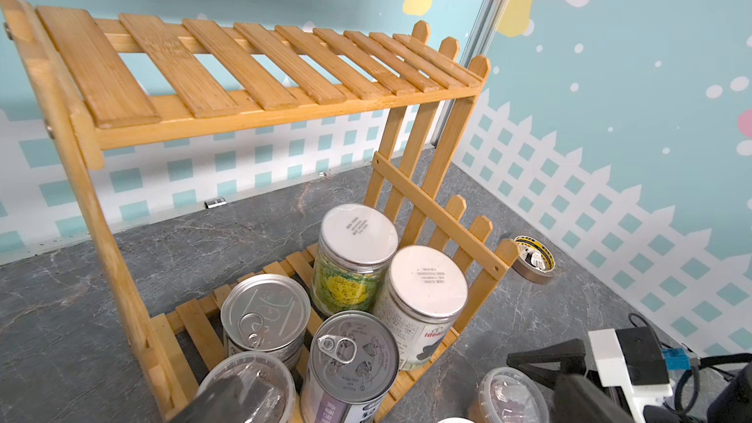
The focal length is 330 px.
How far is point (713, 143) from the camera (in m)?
0.517
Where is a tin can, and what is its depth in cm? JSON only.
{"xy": [352, 371], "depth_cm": 25.8}
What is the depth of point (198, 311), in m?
0.336
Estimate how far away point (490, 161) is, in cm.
80.2
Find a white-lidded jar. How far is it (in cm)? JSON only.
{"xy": [358, 238], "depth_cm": 34.0}
